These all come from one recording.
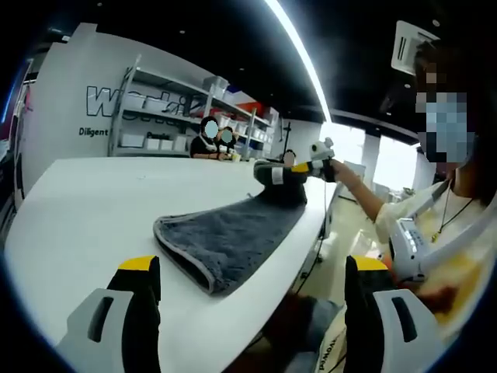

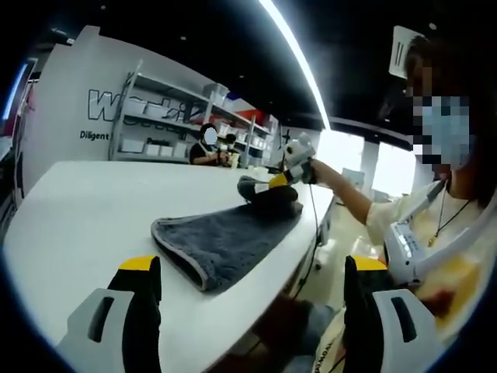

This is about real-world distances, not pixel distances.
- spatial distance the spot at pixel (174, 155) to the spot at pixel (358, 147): 232.4 in
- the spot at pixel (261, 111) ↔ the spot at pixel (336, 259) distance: 195.5 in
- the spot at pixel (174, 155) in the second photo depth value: 102.9 in
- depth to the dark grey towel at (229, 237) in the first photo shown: 10.2 in
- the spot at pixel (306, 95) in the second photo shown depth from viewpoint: 146.3 in
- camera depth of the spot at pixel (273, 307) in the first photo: 5.8 in
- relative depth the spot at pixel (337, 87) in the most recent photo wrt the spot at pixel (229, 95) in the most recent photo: -37.1 in
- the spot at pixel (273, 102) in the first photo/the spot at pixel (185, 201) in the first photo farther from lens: the spot at pixel (273, 102) in the first photo
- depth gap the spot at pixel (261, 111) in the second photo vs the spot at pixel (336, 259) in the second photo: 135.2 in
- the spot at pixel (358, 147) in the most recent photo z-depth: 197.8 in
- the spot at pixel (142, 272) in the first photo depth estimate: 3.0 in
